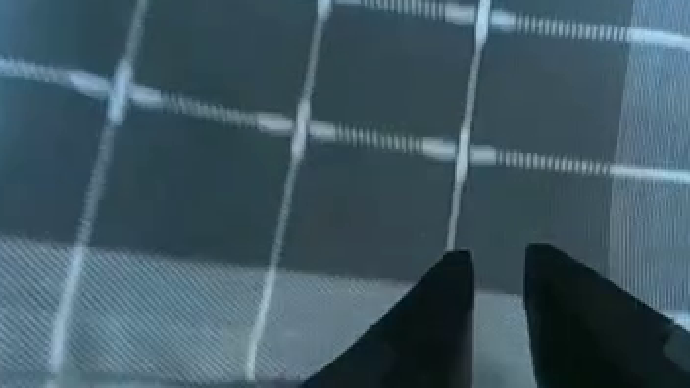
### Which lies at the greater depth: pixel x=163, y=351 or pixel x=549, y=294?
pixel x=163, y=351

### Hey, which is nearer the camera, pixel x=624, y=369 or pixel x=291, y=202?
pixel x=624, y=369

### what is distance of pixel x=675, y=83 to the camera
Answer in mm. Roughly is fine. Digits only.
142

### I want to know how far pixel x=687, y=202 is from the camera. Answer in mm. Roughly is fine. Digits only.
138

